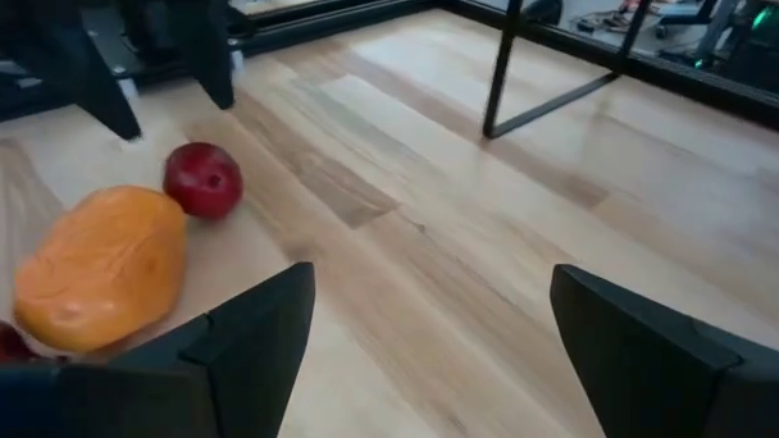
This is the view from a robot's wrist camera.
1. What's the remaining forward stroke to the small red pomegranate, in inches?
The small red pomegranate is 5.4 inches ahead.
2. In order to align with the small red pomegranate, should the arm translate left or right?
Hmm, left.
